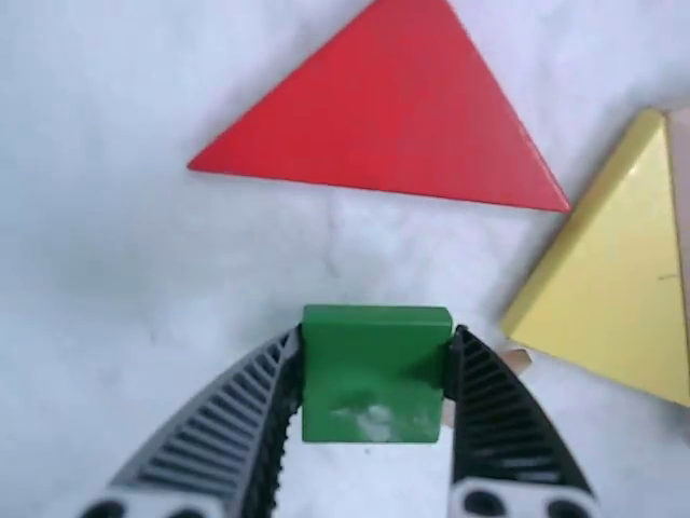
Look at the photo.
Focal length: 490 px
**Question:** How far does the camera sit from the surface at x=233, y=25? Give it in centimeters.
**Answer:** 10.8

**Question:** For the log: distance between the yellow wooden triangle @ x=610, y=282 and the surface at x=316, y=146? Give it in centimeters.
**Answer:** 8.5

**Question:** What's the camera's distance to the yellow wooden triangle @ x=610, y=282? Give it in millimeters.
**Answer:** 129

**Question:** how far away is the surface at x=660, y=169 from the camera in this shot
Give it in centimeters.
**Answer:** 11.6

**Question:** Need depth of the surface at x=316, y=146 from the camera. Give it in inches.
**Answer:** 4.5

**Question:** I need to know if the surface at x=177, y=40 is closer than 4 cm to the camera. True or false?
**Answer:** false

